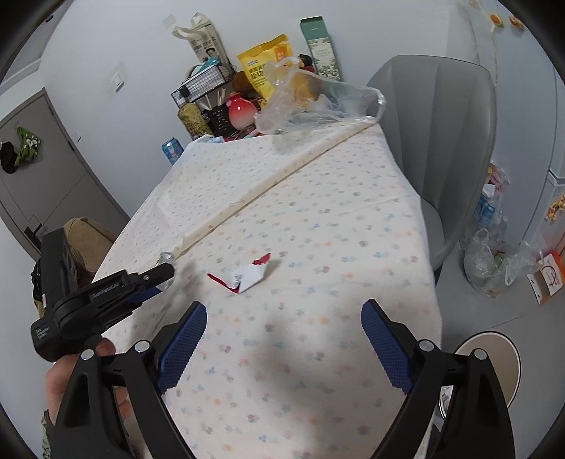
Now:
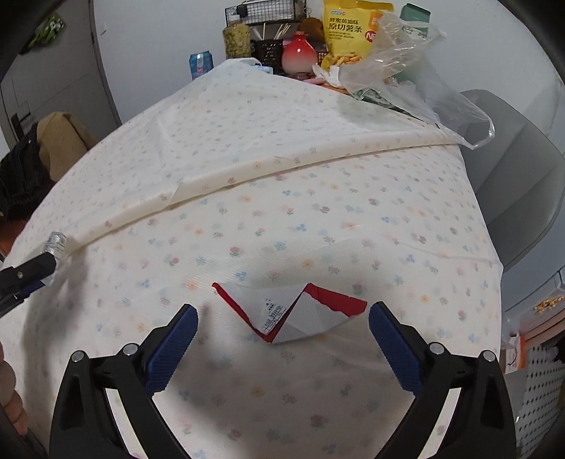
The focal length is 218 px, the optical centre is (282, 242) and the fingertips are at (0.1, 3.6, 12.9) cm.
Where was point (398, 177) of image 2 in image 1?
[312, 179]
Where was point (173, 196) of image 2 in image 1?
[182, 246]
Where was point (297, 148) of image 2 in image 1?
[244, 191]
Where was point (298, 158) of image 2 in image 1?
[243, 199]
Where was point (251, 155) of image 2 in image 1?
[221, 207]
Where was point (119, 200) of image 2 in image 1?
[152, 260]
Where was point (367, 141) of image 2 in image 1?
[285, 166]
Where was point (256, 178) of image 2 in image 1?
[224, 220]
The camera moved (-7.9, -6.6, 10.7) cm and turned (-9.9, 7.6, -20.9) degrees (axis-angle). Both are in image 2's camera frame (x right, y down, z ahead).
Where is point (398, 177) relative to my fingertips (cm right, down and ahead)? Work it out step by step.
In image 1: (312, 179)
Lens distortion: too large to triangulate
Depth by eye ≈ 20.4 cm
Right of the camera ≈ 12.5 cm
Down from the camera ≈ -7.0 cm
From the fingertips = (right, down, depth) − fingertips = (12.5, -7.0, 20.4) − (0.1, 3.6, 12.9) = (12.4, -10.6, 7.5) cm
Would closing now pinch that exact spot? no
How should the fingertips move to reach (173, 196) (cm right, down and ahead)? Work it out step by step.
In image 1: (182, 246)
Lens distortion: noticeable, but triangulation still works here
Corrected for the turn = (182, 246) rotated by (9.9, -7.6, 20.9) degrees = (155, 162)
Shift in y = 162 − 196 = -34 px
Pixels from centre = 162 − 242 = -80 px
Depth = (focal length × move down − pixels from centre × move ahead) / shift = (218 × (-6.6) − (-80) × 10.7) / (-34) = (-1438.8 − (-856)) / (-34) = -582.8 / (-34) = 17.1 cm
Right of the camera ≈ -9.5 cm
Down from the camera ≈ -4.1 cm
From the fingertips = (right, down, depth) − fingertips = (-9.5, -4.1, 17.1) − (0.1, 3.6, 12.9) = (-9.6, -7.7, 4.2) cm
Would closing now pinch that exact spot? no
